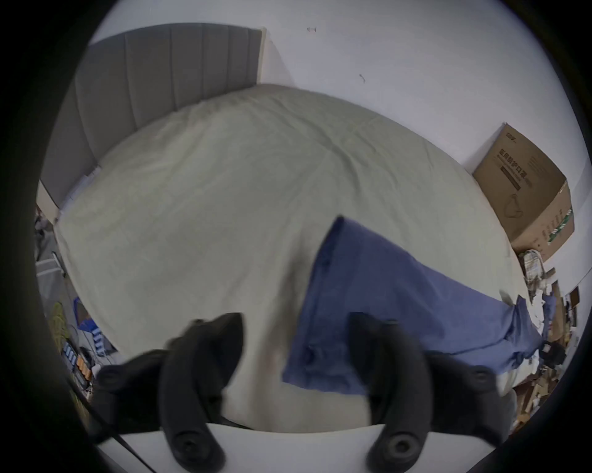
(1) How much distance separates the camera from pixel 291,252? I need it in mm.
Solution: I'd estimate 184 millimetres.
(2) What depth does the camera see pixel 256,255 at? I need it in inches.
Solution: It's roughly 6.9 inches from the lens.
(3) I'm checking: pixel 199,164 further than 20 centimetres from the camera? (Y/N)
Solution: Y
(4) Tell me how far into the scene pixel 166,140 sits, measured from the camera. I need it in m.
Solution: About 0.278 metres from the camera.
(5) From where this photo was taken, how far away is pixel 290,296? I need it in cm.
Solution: About 15.7 centimetres from the camera.
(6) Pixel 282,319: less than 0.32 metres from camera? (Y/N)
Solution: Y
